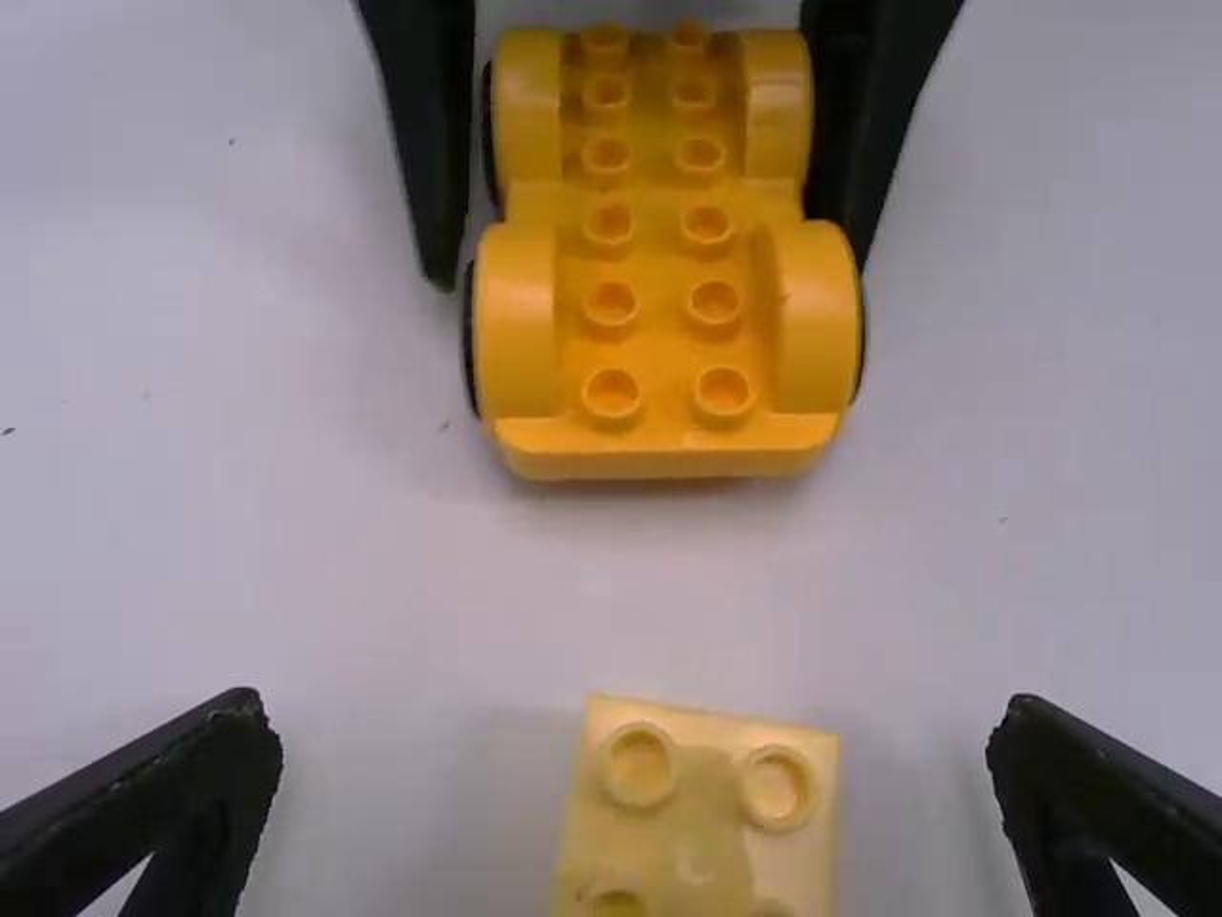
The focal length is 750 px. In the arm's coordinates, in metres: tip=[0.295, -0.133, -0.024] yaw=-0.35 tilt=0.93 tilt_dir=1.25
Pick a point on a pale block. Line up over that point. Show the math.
Pale block: pixel (697, 812)
Going straight down, the gripper lands at: (631, 736)
Offset right in the picture ≈ 0.008 m
Offset up in the picture ≈ -0.010 m
Picture right, in the arm's axes = (cos(yaw), sin(yaw)) = (cos(-0.35), sin(-0.35)) = (0.939, -0.343)
Picture up, in the arm's axes = (-sin(yaw), cos(yaw)) = (0.343, 0.939)
Move = offset right × picture right + offset up × picture up = 0.008 × (0.939, -0.343) + (-0.010) × (0.343, 0.939) = (0.004, -0.012) m
Goal = tip + move = (0.295, -0.133) + (0.004, -0.012) = (0.299, -0.145) m
Length of the move = √(0.004² + (-0.012)²) = 0.013 m
Lined up before moving (within 0.02 m)? 0.013 < 0.02, so yes
